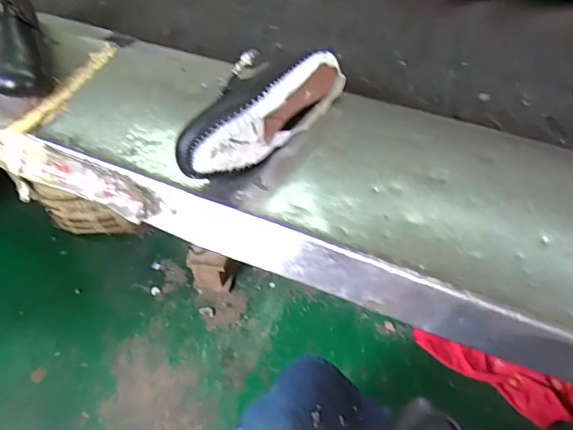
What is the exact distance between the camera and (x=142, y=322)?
1171 millimetres

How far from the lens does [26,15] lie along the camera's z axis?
63.0cm

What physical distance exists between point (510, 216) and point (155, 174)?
0.362 meters

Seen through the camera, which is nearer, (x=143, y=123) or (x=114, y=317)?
(x=143, y=123)

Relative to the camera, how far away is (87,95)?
2.039ft

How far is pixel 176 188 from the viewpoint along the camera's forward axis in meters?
0.512

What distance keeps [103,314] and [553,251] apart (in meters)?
1.033

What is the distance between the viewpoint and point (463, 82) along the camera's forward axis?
2.201 ft

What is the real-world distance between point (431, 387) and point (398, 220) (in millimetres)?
725

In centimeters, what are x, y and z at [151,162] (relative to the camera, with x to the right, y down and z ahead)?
(-15.2, -5.8, 53.9)

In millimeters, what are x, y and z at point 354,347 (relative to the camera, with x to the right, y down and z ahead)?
(155, 305, 1133)

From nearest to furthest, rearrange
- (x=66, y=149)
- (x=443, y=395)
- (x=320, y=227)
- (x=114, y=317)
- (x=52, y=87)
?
(x=320, y=227), (x=66, y=149), (x=52, y=87), (x=443, y=395), (x=114, y=317)

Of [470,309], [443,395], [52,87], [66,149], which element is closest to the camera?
[470,309]

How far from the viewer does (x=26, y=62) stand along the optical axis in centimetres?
62.3

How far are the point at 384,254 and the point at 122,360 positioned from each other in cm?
84.1

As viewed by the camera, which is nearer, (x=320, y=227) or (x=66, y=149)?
(x=320, y=227)

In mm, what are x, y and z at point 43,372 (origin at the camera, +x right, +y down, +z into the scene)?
(-555, 361, 1086)

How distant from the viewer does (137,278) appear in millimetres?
1253

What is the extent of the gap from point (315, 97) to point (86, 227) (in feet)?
3.144

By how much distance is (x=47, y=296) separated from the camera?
47.78 inches

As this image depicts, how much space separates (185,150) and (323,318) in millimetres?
802

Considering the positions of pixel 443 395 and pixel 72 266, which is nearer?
pixel 443 395

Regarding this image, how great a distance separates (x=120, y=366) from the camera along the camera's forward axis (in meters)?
1.080
